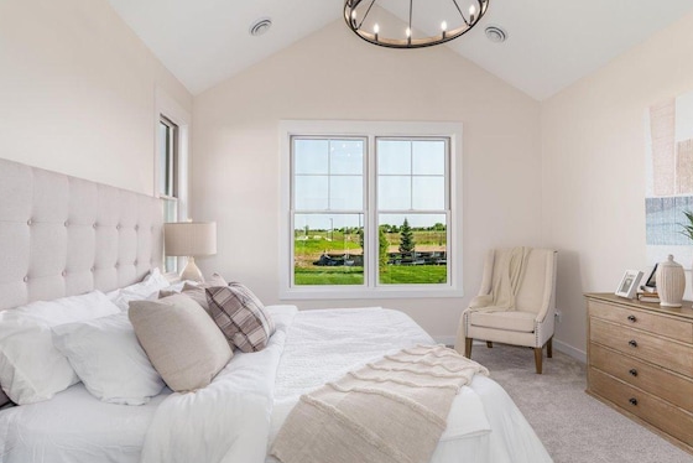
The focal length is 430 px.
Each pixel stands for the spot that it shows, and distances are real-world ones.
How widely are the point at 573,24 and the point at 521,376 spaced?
280 centimetres

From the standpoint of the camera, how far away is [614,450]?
2260 mm

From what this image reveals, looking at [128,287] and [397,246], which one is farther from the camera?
[397,246]

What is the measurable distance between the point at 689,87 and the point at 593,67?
1019mm

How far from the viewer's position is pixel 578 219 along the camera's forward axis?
395 centimetres

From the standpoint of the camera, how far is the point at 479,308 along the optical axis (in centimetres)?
387

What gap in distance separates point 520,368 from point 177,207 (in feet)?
11.2

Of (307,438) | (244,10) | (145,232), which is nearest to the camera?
(307,438)

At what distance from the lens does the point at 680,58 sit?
290cm

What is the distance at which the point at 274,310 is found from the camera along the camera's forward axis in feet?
9.74

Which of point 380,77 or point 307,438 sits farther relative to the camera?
point 380,77

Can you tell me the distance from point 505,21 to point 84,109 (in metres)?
3.28

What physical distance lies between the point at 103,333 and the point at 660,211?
136 inches

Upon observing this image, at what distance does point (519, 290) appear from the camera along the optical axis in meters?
4.03

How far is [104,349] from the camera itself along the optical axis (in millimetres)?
1514

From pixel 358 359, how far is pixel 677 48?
3004mm

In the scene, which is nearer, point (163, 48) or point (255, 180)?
point (163, 48)

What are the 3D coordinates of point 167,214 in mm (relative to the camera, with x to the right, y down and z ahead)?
(-1646, -151, 3912)

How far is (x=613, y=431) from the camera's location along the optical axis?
2.48 meters

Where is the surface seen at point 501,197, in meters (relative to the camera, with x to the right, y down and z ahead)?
(1.63, -0.35, 4.49)

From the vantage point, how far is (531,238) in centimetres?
451

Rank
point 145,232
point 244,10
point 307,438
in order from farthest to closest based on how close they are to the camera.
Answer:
point 244,10
point 145,232
point 307,438

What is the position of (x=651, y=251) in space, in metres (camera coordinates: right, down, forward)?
(2.19, 0.15, 3.07)
